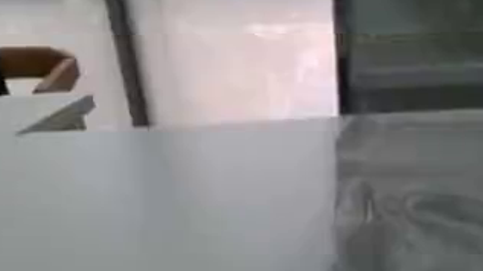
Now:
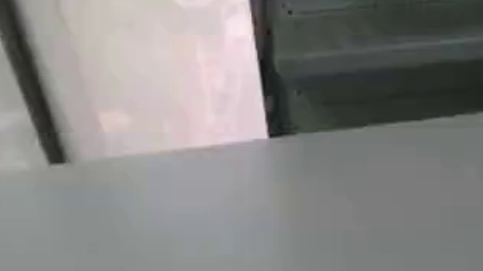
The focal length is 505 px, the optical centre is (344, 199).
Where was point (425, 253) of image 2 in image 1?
[468, 185]
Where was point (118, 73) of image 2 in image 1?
[209, 84]
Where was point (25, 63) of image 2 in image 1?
[133, 70]
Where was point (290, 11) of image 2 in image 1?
[366, 34]
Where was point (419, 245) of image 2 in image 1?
[464, 180]
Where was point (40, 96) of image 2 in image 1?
[141, 100]
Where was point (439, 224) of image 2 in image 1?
[481, 170]
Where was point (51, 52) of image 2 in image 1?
[155, 62]
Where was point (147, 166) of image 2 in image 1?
[257, 128]
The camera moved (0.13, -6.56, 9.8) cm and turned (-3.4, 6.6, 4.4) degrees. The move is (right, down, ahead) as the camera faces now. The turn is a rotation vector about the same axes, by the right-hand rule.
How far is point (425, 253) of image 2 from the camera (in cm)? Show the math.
Match in image 1: (468, 185)
Lens distortion: small
Corrected for the turn = (468, 185) rotated by (3.4, -6.6, -4.4) degrees = (406, 148)
Disparity in y = 148 - 253 = -105 px
Pixels from centre = 148 - 199 = -51 px
Depth = (focal length * move down - pixels from centre * move ahead) / disparity = (505 * (-6.56) - (-51) * 9.8) / (-105) = (-3312.8 - (-499.8)) / (-105) = -2813 / (-105) = 26.8 cm
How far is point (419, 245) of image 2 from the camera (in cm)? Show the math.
Match in image 1: (464, 180)
Lens distortion: small
Corrected for the turn = (464, 180) rotated by (3.4, -6.6, -4.4) degrees = (401, 144)
Disparity in y = 144 - 245 = -101 px
Pixels from centre = 144 - 199 = -55 px
Depth = (focal length * move down - pixels from centre * move ahead) / disparity = (505 * (-6.56) - (-55) * 9.8) / (-101) = (-3312.8 - (-539)) / (-101) = -2773.8 / (-101) = 27.5 cm
